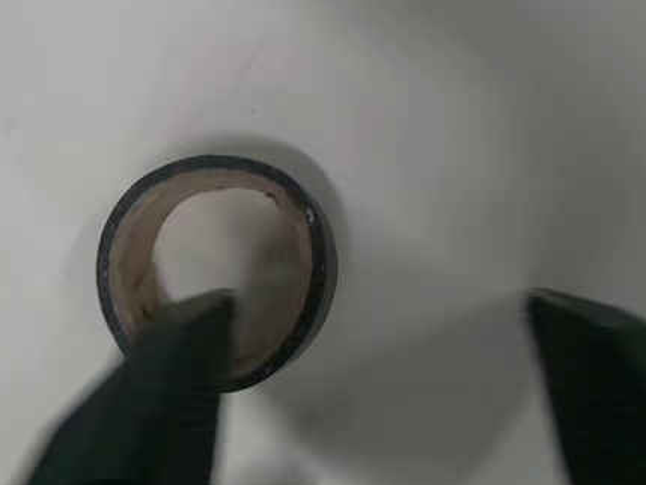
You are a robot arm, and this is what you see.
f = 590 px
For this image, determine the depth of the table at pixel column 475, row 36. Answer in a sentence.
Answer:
In camera coordinates, the table at pixel column 475, row 36 has a depth of 10.7 cm.
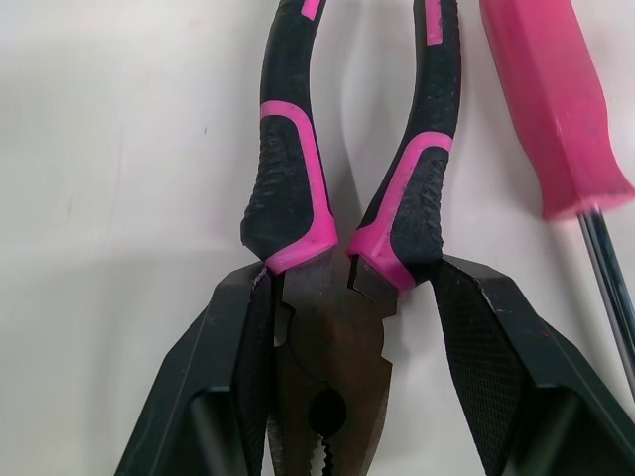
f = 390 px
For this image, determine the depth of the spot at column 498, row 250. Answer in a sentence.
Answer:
In camera coordinates, the spot at column 498, row 250 has a depth of 10.6 cm.
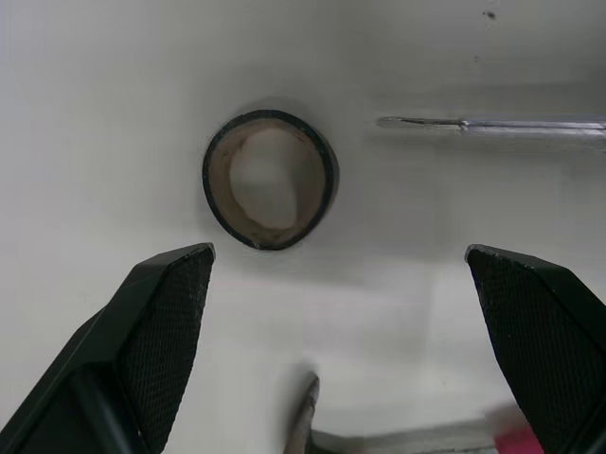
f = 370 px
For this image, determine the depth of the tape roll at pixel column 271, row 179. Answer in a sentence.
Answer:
In camera coordinates, the tape roll at pixel column 271, row 179 has a depth of 12.4 cm.
